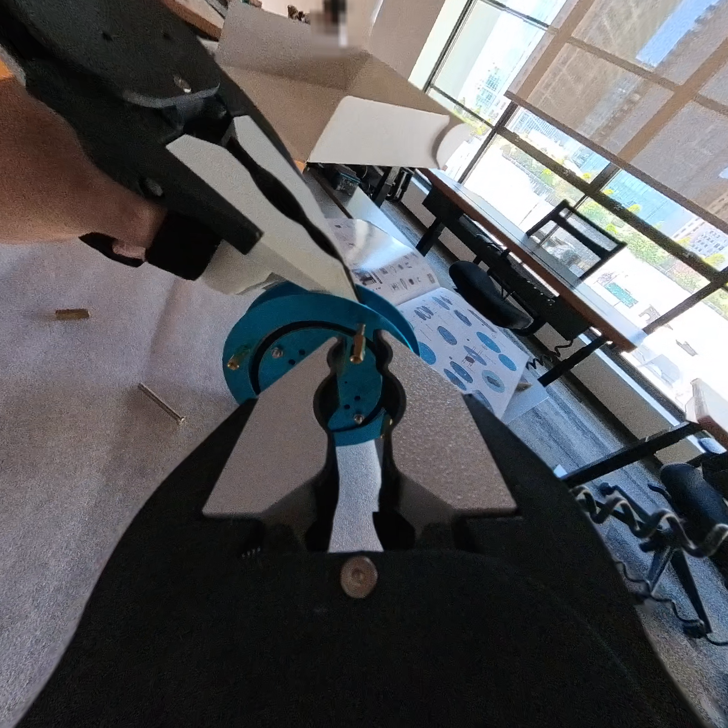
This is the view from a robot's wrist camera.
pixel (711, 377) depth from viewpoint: 2455 millimeters.
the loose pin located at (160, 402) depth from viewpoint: 190 millimeters.
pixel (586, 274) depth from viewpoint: 1674 millimeters.
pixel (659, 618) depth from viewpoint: 1368 millimeters.
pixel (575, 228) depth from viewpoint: 1737 millimeters.
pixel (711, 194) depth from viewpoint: 2282 millimeters.
